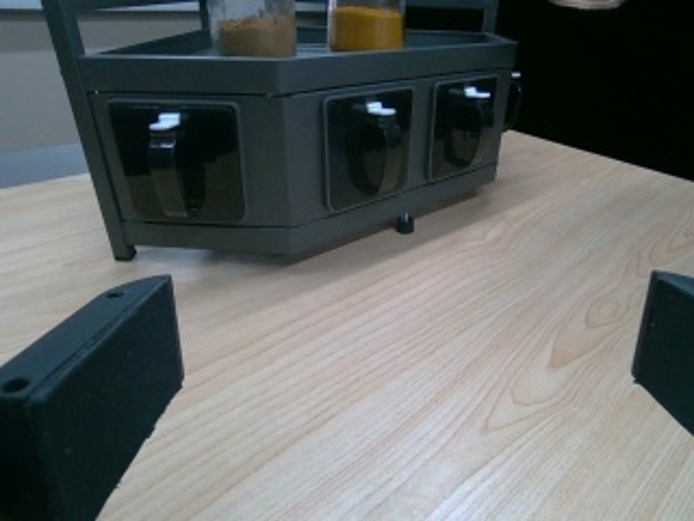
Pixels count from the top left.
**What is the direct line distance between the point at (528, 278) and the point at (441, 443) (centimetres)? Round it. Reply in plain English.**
The segment joining the point at (528, 278) and the point at (441, 443) has a length of 22 cm.

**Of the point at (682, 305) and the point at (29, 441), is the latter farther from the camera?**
Nope

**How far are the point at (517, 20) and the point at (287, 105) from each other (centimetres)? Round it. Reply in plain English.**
Measured point to point, the point at (517, 20) and the point at (287, 105) are 99 cm apart.

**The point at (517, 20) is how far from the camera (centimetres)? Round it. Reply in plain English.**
In this image, the depth of the point at (517, 20) is roughly 109 cm.

